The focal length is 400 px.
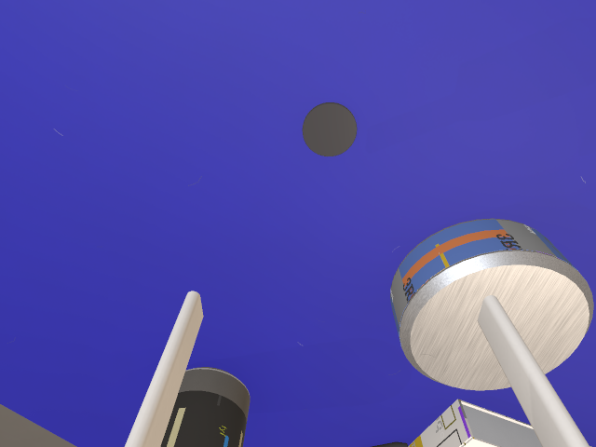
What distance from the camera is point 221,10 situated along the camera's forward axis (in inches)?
5.95

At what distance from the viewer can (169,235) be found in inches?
7.95

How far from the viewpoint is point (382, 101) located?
0.543 feet

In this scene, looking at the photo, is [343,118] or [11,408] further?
[11,408]

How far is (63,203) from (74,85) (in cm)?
5.9

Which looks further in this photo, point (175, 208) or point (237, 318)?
point (237, 318)

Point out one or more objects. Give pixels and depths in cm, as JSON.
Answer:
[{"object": "can", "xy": [457, 290], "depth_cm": 16.9}, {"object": "coin", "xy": [329, 129], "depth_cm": 17.0}]

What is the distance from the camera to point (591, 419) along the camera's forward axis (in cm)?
26.2

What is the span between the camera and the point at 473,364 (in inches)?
7.52

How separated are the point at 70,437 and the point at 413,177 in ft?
0.990

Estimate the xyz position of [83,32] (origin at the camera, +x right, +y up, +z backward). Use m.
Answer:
(-0.084, 0.075, -0.156)

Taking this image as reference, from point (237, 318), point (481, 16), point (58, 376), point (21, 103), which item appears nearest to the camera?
point (481, 16)

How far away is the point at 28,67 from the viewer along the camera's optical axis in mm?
164

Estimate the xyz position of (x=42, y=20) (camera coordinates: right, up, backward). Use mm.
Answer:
(-99, 78, -155)

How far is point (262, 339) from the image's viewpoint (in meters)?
0.236

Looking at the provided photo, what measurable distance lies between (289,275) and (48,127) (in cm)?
13.1

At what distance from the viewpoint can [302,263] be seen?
20.8cm

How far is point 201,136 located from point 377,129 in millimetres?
76
